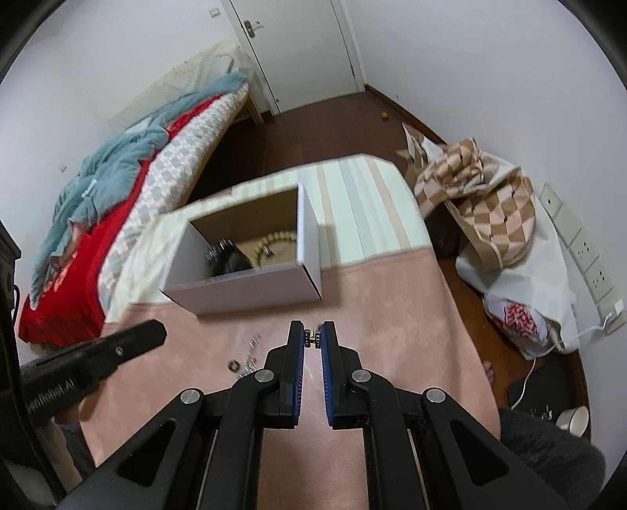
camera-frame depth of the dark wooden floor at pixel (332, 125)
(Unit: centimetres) 152 centimetres or so.
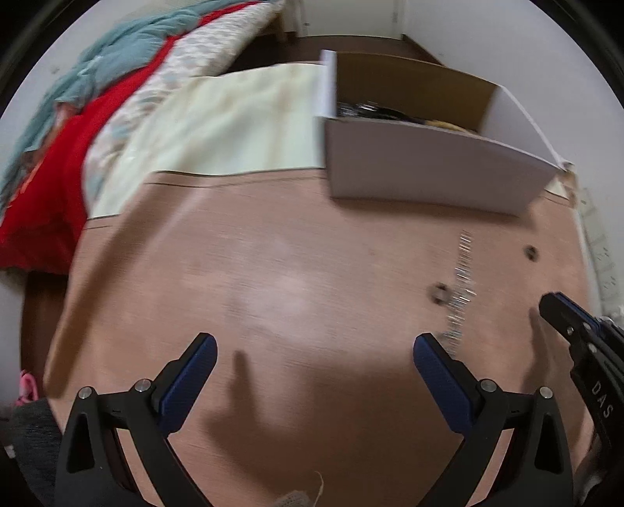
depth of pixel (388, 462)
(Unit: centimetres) 11 centimetres or so.
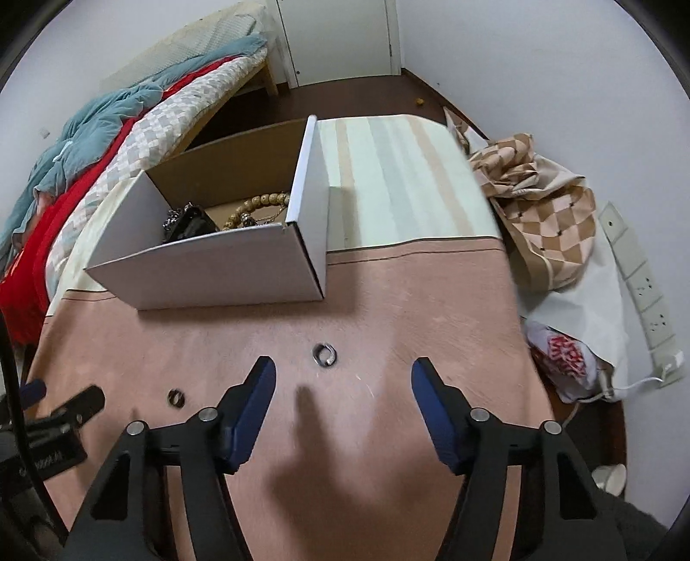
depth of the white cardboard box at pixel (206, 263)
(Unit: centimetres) 13 centimetres or so.
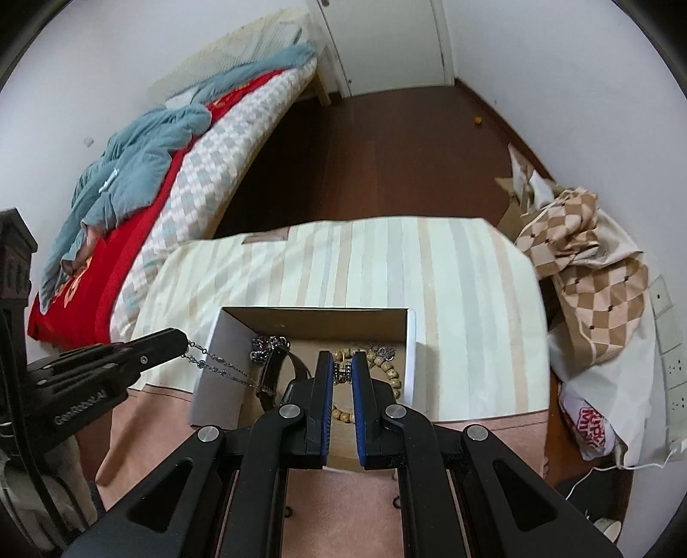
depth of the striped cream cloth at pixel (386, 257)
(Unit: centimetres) 30 centimetres or so.
